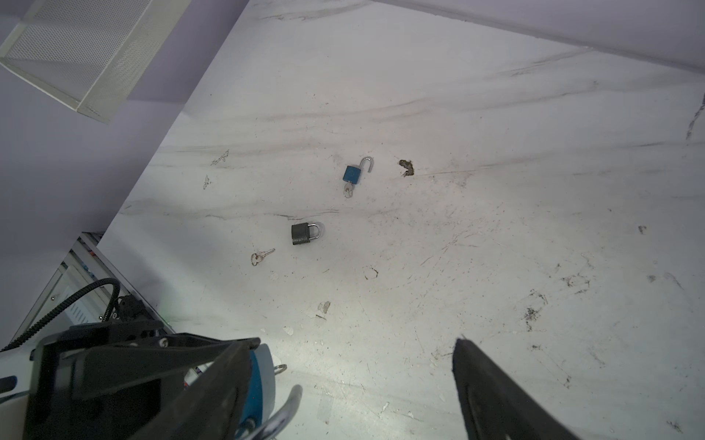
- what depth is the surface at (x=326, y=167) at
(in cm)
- 44.1 cm
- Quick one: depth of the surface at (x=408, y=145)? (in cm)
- 41.2 cm
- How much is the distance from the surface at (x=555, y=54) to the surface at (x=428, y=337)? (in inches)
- 17.7 in
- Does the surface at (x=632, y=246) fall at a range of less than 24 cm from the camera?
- no
